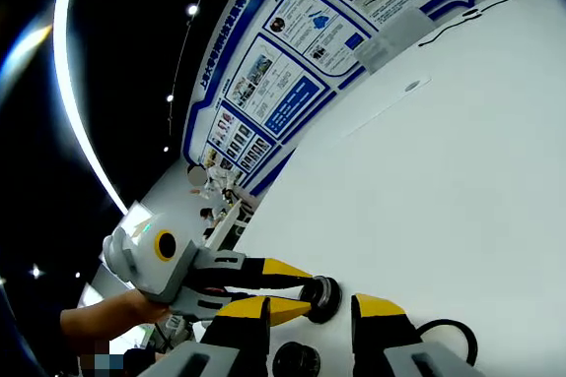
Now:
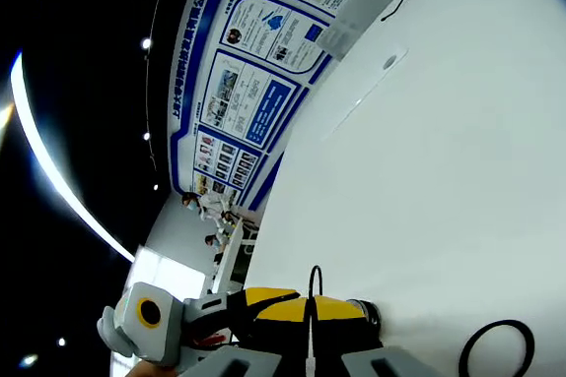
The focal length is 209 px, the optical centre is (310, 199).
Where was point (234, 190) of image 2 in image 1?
[240, 171]
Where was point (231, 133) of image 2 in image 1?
[251, 116]
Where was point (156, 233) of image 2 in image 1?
[154, 193]
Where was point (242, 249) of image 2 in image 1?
[233, 229]
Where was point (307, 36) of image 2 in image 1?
[347, 43]
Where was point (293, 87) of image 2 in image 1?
[322, 87]
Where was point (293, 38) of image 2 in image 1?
[333, 41]
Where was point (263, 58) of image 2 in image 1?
[300, 53]
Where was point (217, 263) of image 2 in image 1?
[206, 237]
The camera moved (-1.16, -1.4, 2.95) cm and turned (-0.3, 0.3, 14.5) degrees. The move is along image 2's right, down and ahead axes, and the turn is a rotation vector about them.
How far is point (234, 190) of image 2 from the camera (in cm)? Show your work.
Match in image 1: (240, 171)
Lens distortion: small
Without the rotation = (240, 171) rotated by (0.3, -0.3, -14.5) degrees = (234, 188)
Disparity in y = 188 - 190 = -2 px, too small to triangulate
Depth by eye ≈ 368.2 cm
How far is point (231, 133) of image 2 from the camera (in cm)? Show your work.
Match in image 1: (251, 116)
Lens distortion: too large to triangulate
Depth by eye ≈ 264.9 cm
